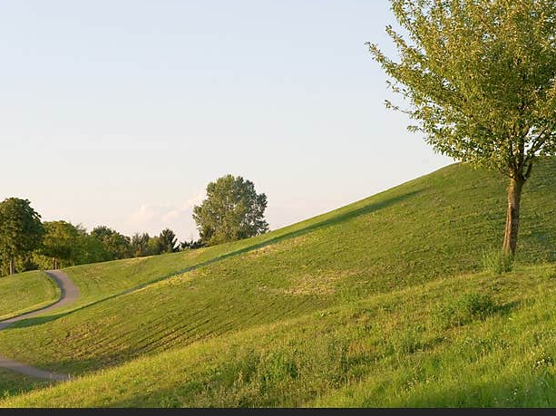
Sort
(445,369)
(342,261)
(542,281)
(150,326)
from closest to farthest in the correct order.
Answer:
(445,369) < (542,281) < (150,326) < (342,261)

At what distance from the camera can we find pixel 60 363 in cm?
3117

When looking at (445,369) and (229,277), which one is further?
(229,277)

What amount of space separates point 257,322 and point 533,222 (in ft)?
66.7

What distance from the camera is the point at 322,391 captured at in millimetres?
12992

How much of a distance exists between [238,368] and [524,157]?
1439 cm

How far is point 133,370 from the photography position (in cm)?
1960

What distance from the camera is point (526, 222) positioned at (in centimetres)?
4110

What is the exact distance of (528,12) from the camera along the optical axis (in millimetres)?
21722

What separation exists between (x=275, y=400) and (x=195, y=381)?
3180mm

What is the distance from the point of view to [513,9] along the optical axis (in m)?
21.4

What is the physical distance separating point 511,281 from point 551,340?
7957 mm

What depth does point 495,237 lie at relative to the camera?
3971cm

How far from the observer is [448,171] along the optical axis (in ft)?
189

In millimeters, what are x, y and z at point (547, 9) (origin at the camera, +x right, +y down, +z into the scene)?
(9388, -6926, 21764)

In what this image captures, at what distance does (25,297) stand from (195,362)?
160 ft

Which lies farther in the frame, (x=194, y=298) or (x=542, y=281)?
(x=194, y=298)

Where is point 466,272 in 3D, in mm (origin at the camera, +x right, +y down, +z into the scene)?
(9984, 3391, 33761)

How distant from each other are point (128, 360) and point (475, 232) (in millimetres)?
23420

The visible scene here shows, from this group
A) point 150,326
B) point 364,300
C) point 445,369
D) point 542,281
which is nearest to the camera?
point 445,369

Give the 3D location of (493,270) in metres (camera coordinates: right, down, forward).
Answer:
(7.82, 2.25, 23.12)

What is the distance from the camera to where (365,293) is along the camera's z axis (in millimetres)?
33371

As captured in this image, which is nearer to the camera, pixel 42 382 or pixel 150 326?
pixel 42 382
